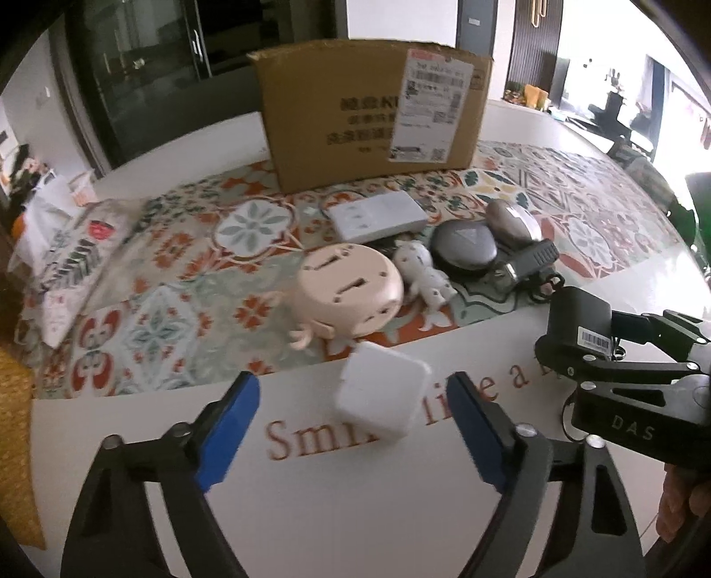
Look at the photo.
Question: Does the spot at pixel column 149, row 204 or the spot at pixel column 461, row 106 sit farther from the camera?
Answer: In this photo, of the spot at pixel column 149, row 204 and the spot at pixel column 461, row 106, the more distant one is the spot at pixel column 149, row 204.

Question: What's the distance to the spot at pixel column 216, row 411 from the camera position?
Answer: The z-distance from the camera to the spot at pixel column 216, row 411 is 7.9 centimetres.

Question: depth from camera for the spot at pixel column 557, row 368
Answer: The spot at pixel column 557, row 368 has a depth from the camera of 12.2 centimetres.

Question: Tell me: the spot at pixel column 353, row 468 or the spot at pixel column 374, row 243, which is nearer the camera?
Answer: Of the spot at pixel column 353, row 468 and the spot at pixel column 374, row 243, the one in front from the camera's view is the spot at pixel column 353, row 468.

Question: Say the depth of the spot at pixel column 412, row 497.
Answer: The camera is separated from the spot at pixel column 412, row 497 by 12.3 centimetres.

